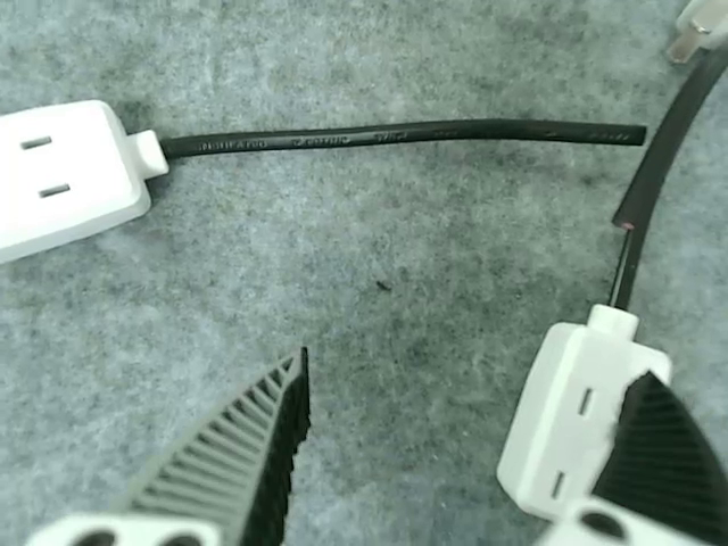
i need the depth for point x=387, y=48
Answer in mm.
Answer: 150 mm
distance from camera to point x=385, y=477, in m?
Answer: 0.145 m
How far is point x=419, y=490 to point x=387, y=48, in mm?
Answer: 127 mm
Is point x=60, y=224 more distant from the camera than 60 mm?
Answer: yes
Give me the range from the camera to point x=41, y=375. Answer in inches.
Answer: 5.5 in
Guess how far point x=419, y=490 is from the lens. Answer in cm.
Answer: 14.6 cm
